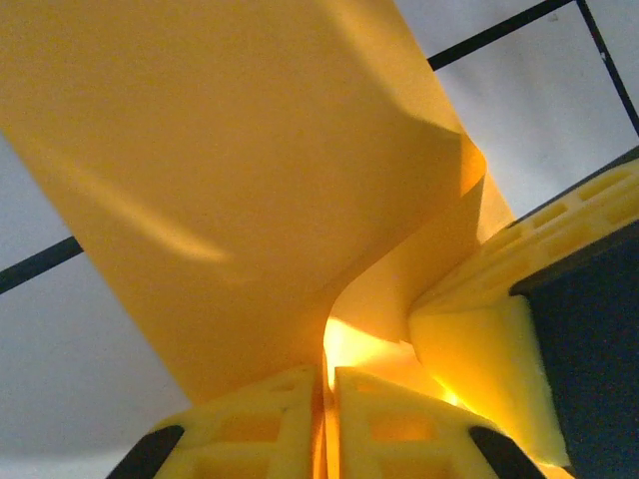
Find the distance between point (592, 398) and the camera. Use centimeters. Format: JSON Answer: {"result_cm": 6}
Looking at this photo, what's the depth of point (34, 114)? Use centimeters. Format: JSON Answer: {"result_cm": 8}
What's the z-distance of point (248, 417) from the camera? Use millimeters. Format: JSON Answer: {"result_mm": 72}
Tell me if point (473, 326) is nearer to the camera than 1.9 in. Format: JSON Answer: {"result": false}
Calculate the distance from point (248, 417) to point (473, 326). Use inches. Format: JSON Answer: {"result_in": 2}
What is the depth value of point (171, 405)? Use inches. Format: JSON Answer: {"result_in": 3}
